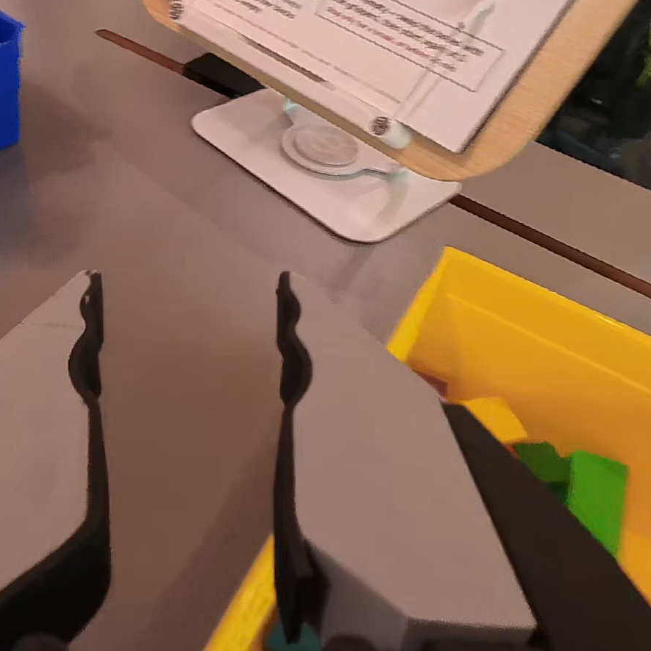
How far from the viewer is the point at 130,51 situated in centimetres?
63.6

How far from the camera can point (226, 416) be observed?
1.183 feet

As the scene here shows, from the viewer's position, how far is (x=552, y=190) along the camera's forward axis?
2.100 ft

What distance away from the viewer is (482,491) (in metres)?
0.084

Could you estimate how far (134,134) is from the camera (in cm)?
53.3

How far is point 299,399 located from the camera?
0.097 meters

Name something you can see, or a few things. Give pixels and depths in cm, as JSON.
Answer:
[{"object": "yellow box", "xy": [632, 360], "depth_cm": 35.4}]

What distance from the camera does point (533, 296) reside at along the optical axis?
0.355 meters
